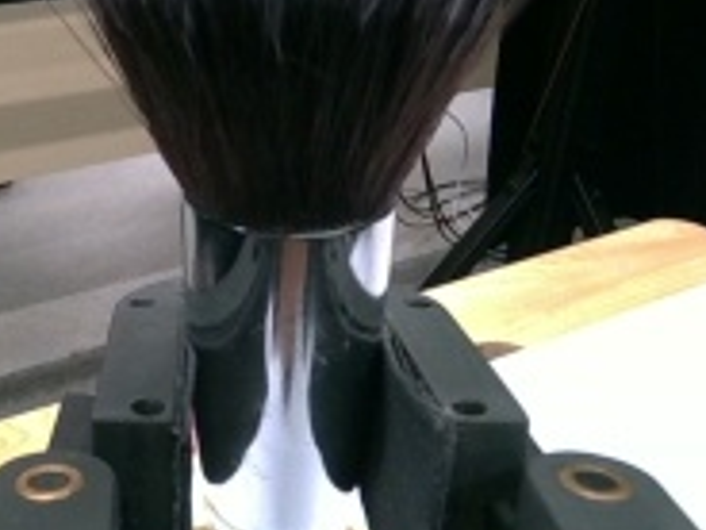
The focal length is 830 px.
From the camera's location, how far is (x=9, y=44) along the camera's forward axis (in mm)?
1227

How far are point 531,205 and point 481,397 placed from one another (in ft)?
5.19

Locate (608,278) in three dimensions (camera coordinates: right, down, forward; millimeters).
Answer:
(158, 10, 571)

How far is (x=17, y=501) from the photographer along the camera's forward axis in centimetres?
6.2

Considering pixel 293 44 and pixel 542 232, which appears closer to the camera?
pixel 293 44

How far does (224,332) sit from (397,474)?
0.02 meters

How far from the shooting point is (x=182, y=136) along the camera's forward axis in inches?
3.03

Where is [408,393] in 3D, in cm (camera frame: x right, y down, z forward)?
(0.5, 1.3, 8.4)

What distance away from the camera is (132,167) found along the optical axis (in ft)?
7.26

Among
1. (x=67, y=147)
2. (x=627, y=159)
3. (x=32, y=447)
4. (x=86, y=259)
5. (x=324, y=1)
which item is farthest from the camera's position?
(x=86, y=259)

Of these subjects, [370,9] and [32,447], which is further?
[32,447]

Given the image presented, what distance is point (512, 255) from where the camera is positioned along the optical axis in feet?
5.60

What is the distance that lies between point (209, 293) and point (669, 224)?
0.61 metres

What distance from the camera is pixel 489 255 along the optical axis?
5.647 ft

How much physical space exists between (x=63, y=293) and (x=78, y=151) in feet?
1.23

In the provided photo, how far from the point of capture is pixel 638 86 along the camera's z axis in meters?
1.57

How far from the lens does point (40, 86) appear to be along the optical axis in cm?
128.6

